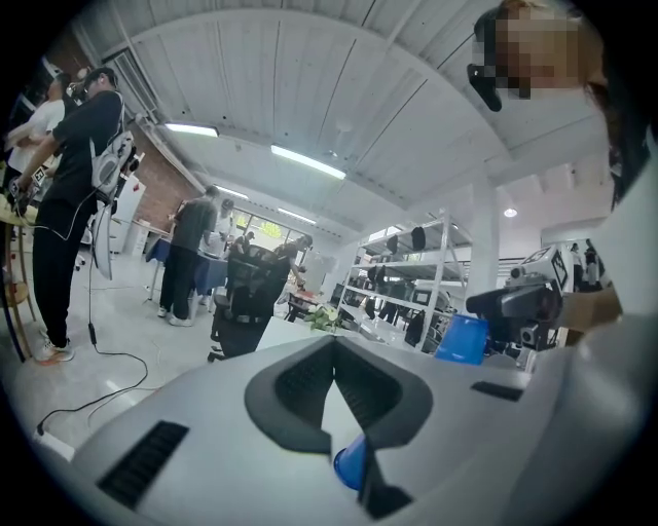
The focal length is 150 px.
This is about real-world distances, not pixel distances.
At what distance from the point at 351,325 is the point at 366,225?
277.6 centimetres

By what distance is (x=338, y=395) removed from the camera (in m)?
0.26

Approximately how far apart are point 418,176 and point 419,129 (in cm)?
81.9

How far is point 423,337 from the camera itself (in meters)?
1.09

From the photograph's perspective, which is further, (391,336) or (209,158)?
(209,158)

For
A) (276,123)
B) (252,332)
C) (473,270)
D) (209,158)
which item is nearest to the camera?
(252,332)

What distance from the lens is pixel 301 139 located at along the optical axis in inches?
80.16

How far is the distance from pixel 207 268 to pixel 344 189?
9.258ft

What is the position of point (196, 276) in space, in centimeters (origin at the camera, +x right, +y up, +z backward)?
(-146.1, -15.8, -137.7)

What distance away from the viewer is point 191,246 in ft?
4.12

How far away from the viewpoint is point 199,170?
3236 millimetres

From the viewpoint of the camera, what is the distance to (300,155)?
76.38 inches

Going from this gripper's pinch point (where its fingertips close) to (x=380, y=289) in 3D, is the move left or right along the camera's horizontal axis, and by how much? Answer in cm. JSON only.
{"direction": "right", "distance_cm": 70.9}

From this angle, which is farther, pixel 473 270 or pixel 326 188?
pixel 326 188

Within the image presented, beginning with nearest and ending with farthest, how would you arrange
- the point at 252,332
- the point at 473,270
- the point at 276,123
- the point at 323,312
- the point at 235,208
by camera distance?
the point at 323,312
the point at 252,332
the point at 473,270
the point at 276,123
the point at 235,208

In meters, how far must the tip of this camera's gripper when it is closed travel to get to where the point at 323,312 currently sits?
0.39

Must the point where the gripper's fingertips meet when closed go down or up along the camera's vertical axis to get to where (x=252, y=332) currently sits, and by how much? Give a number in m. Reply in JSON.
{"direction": "down", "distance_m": 0.486}

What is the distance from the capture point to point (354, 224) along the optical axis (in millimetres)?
4461

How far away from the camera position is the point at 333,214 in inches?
171.32

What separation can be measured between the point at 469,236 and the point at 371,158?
173.7cm

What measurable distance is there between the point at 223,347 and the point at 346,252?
4.39 m

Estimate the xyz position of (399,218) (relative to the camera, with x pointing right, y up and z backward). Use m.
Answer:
(1.480, 0.962, -3.162)

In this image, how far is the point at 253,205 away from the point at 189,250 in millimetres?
3752

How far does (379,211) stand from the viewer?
11.403 feet

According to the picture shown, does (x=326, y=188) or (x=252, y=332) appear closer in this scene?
(x=252, y=332)

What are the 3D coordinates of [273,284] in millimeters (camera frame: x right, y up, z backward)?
(-518, -197, -1346)

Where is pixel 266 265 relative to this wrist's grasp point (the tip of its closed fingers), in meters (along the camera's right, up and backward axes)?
(-0.578, 0.025, -1.202)
